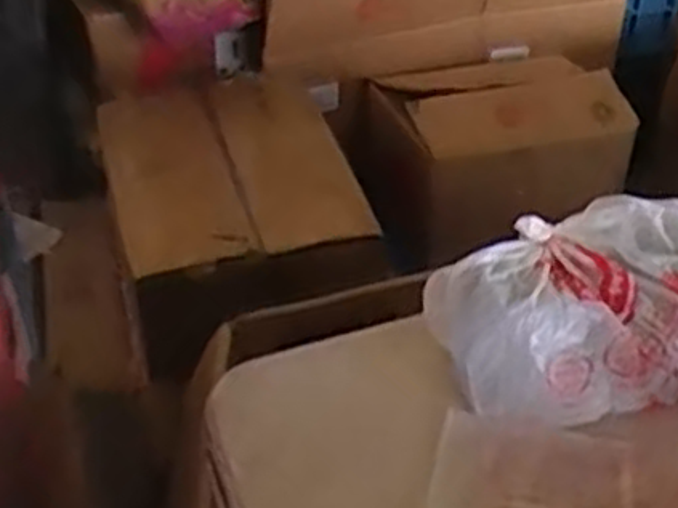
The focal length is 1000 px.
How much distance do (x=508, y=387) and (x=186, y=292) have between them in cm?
81.1

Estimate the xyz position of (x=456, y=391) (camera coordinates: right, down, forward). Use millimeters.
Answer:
(68, 78, 579)

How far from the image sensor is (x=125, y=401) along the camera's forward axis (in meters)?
1.325

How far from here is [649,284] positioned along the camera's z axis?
566 mm

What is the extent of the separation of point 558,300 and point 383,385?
0.114 m

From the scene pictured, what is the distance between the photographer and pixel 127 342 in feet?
4.477

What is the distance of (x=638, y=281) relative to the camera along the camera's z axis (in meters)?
0.568

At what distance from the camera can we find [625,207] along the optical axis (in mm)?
595

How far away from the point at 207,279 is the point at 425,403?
744mm

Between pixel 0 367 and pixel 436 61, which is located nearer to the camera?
pixel 0 367

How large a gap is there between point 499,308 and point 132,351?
35.88 inches

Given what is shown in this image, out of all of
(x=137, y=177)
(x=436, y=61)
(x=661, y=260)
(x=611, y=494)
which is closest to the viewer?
(x=611, y=494)

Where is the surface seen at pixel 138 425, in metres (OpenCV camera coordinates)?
(-0.244, 0.211, 1.330)

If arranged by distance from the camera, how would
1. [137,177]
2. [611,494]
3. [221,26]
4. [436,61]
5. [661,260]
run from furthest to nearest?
1. [436,61]
2. [221,26]
3. [137,177]
4. [661,260]
5. [611,494]

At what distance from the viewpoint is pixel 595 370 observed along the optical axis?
1.791 feet

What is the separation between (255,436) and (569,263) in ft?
0.658

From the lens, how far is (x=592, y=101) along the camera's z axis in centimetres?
162.5

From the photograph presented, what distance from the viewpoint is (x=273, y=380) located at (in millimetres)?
590

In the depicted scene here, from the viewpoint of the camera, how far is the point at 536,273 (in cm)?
57.1

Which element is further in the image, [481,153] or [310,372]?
[481,153]

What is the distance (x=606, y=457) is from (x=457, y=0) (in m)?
1.380

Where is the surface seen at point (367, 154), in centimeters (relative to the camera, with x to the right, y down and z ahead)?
(4.7, -15.7, 158.6)

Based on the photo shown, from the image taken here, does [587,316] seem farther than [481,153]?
No
